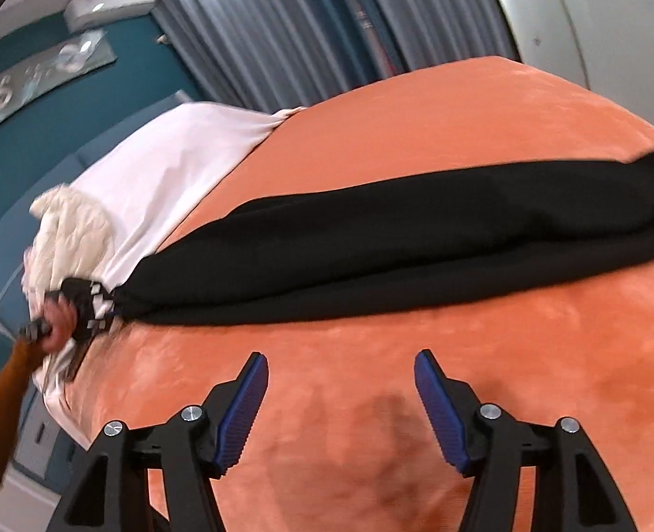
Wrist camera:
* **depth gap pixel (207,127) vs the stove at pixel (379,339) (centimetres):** No stove visible
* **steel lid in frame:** 0
